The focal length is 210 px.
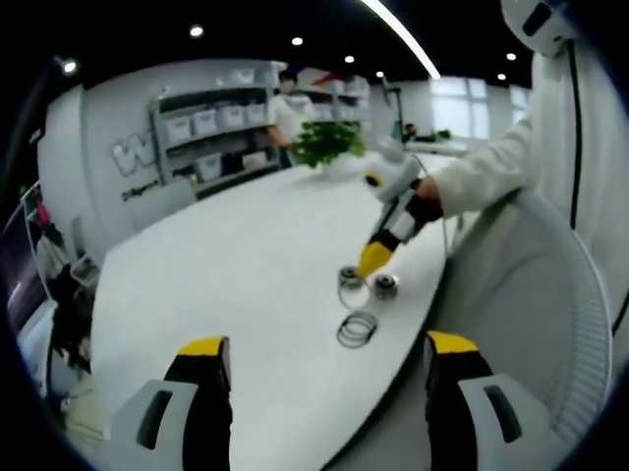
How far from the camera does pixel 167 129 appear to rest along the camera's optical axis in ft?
4.610

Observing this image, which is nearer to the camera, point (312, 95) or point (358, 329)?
point (358, 329)

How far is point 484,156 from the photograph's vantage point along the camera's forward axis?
24.2 centimetres

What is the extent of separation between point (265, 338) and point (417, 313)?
214 mm

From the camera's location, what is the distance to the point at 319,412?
0.530 feet

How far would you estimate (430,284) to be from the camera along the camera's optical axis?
0.306 metres

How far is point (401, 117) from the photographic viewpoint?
1885mm

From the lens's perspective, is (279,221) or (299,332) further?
(279,221)

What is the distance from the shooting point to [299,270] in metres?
0.387

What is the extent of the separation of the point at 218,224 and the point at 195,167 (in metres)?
2.038

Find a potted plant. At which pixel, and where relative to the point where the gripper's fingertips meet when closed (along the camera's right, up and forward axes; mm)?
(328, 146), offset (27, 486, 768)

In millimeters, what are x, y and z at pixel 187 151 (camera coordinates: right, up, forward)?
(-1694, 1121, 2055)

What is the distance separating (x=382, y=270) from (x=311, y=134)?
2.559 ft

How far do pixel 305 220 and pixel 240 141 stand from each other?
265.7cm

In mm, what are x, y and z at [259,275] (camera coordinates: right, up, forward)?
(-119, -66, 386)

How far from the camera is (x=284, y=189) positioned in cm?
92.2

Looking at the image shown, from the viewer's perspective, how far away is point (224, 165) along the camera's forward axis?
2.206 metres

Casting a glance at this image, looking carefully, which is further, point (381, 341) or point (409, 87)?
point (409, 87)
